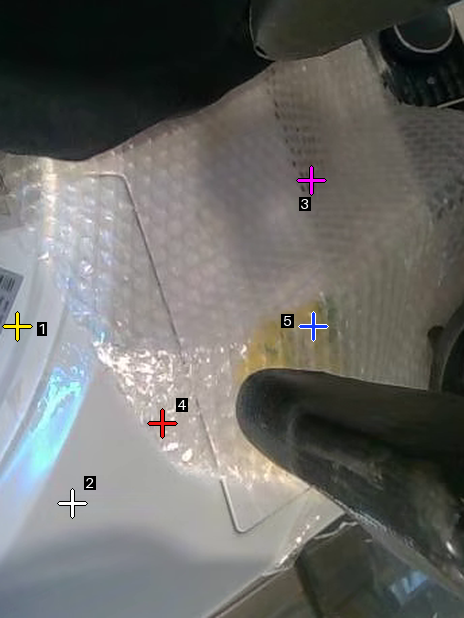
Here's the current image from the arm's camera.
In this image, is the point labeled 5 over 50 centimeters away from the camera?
no
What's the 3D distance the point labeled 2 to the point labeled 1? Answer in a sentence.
The distance is about 7.5 centimeters.
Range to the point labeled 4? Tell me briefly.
Around 23.2 centimeters.
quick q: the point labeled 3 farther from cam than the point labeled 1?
yes
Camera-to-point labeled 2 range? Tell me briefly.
Close to 21.6 centimeters.
